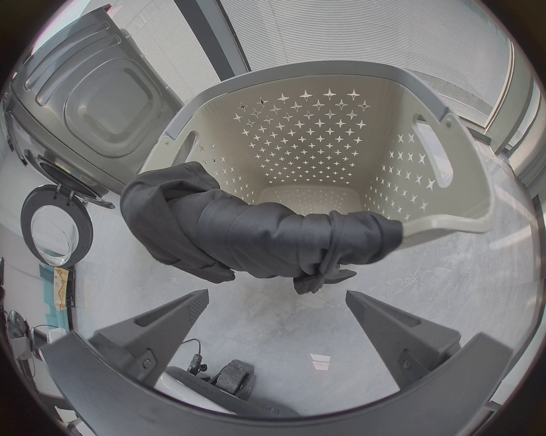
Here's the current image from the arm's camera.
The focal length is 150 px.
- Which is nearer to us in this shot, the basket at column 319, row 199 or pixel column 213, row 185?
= pixel column 213, row 185
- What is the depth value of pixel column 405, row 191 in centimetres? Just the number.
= 18.0
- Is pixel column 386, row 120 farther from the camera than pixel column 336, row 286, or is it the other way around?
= pixel column 336, row 286
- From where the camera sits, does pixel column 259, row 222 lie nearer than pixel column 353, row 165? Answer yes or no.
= yes
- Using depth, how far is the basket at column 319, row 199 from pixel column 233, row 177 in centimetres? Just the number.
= 26.3
